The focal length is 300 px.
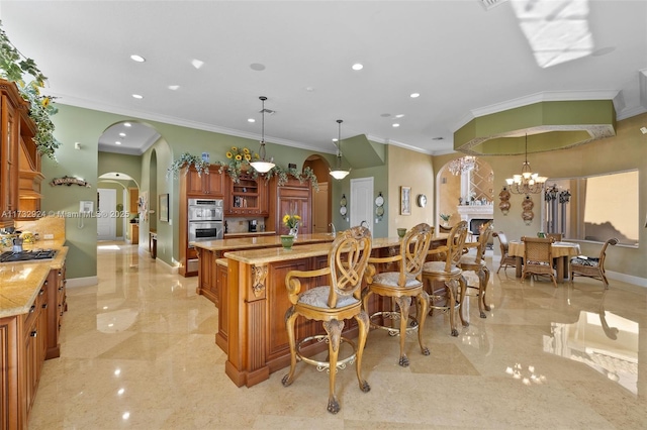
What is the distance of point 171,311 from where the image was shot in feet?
12.8

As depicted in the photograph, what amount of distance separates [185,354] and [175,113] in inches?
180

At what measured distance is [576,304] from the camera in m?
4.33

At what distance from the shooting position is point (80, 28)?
119 inches

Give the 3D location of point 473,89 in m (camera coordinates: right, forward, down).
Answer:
(2.21, 4.39, -1.86)

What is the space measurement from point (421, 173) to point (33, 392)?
860 cm

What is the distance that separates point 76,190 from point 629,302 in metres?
8.84

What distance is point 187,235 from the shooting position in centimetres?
586

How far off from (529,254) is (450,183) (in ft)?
20.6

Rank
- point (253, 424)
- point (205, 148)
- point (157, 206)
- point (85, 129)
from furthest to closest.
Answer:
point (157, 206), point (205, 148), point (85, 129), point (253, 424)

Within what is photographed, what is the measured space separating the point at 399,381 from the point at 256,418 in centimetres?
112

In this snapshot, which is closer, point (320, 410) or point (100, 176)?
point (320, 410)

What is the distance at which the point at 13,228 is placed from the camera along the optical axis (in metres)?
3.56

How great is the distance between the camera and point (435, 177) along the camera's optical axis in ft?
30.2

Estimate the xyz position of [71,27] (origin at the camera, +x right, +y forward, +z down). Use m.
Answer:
(-2.55, 3.01, -1.90)

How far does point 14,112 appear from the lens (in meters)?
2.41

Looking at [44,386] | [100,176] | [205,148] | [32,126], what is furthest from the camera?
[100,176]

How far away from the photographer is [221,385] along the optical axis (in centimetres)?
228

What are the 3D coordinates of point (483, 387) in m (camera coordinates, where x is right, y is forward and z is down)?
(1.22, 2.28, 1.32)

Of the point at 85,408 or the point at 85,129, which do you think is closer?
the point at 85,408

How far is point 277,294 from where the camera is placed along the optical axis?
249cm

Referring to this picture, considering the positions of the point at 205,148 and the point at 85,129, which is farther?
the point at 205,148

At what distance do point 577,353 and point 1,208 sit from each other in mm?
4874
